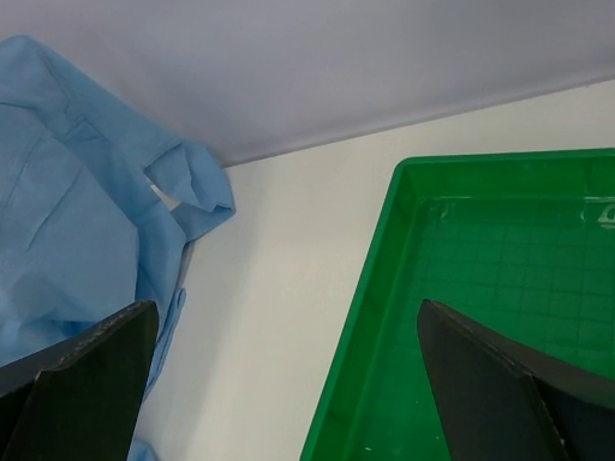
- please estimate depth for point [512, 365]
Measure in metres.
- 0.089 m
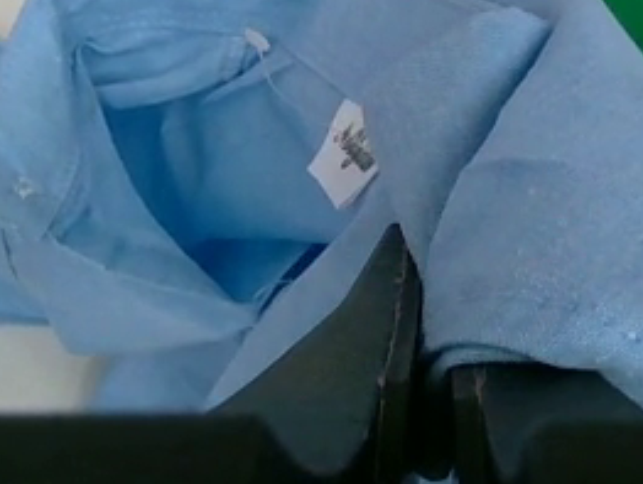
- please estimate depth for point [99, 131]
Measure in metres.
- 0.275 m
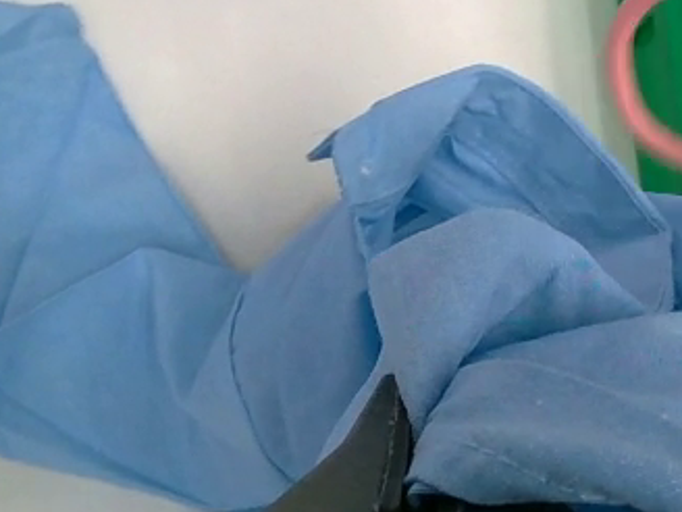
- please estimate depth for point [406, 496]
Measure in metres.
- 0.096 m
